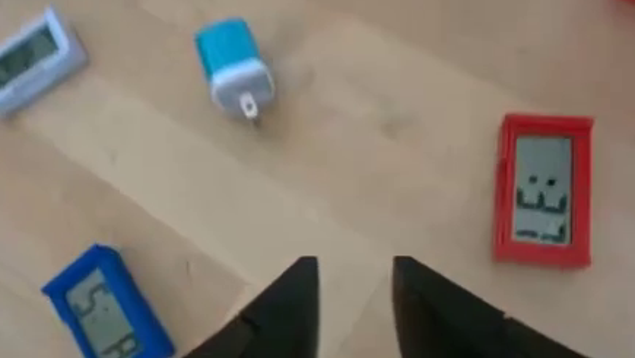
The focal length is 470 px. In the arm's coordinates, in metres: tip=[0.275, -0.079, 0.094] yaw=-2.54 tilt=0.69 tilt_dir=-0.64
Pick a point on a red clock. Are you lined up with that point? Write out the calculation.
Red clock: at (545, 190)
Spot straight below the gripper: (393, 300)
Gap right in the image: about 0.064 m
Gap up in the image: about 0.042 m
Image right, in the arm's axes = (cos(yaw), sin(yaw)) = (cos(-2.54), sin(-2.54)) = (-0.824, -0.566)
Image up, in the arm's axes = (-sin(yaw), cos(yaw)) = (0.566, -0.824)
Move = gap right * image right + gap up * image up = 0.064 * (-0.824, -0.566) + 0.042 * (0.566, -0.824) = (-0.029, -0.071) m
Goal = tip + move = (0.275, -0.079) + (-0.029, -0.071) = (0.246, -0.150) m
Distance to move = sqrt((-0.029)^2 + (-0.071)^2) = 0.077 m
Lined up (within 0.02 m)? 0.077 >= 0.02, so no
